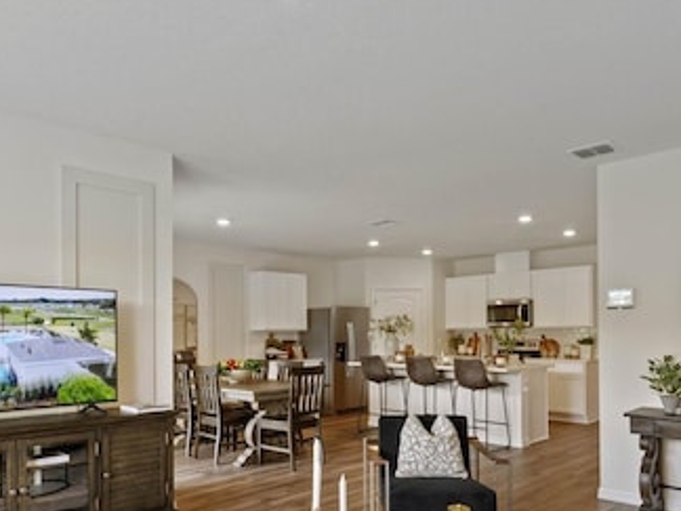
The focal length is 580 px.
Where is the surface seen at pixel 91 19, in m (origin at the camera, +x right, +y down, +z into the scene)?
(-1.08, -0.99, 2.69)

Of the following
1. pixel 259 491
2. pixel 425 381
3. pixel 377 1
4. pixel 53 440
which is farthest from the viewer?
pixel 425 381

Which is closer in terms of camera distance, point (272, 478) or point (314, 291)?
point (272, 478)

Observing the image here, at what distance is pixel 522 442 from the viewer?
6434mm

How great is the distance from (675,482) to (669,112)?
8.62ft

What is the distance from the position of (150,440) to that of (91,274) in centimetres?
118

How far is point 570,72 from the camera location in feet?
10.4

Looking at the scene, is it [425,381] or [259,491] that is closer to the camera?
[259,491]

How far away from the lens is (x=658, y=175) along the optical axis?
14.7 feet

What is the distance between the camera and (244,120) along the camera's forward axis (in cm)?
384

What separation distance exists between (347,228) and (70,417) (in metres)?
4.56

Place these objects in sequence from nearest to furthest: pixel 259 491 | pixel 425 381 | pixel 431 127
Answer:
pixel 431 127 → pixel 259 491 → pixel 425 381

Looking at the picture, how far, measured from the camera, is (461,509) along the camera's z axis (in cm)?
227

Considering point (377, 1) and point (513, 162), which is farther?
point (513, 162)

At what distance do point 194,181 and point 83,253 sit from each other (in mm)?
1545

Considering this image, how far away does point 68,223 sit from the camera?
3.83 meters

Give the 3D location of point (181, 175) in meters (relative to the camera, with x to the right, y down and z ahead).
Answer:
(-1.34, -0.64, 5.04)

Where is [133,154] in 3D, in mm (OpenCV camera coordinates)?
(-1457, -678, 4236)

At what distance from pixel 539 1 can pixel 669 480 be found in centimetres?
356

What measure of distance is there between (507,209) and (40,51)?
4.75 metres

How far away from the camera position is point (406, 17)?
2659 mm

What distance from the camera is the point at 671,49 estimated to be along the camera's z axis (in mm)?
2943

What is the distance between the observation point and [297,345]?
972 centimetres
